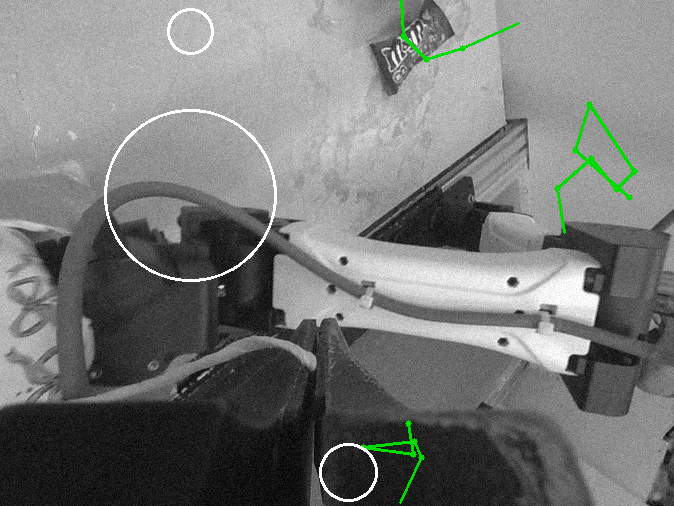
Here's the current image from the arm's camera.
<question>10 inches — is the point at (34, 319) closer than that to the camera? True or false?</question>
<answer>True</answer>
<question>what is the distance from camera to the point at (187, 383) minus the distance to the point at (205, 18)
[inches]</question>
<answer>2.5 inches</answer>
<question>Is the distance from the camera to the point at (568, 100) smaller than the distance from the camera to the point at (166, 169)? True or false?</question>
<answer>False</answer>
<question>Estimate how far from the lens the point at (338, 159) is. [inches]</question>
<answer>19.2 inches</answer>
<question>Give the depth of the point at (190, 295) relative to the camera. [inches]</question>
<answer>7.0 inches</answer>
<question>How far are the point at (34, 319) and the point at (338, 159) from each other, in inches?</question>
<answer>14.9 inches</answer>
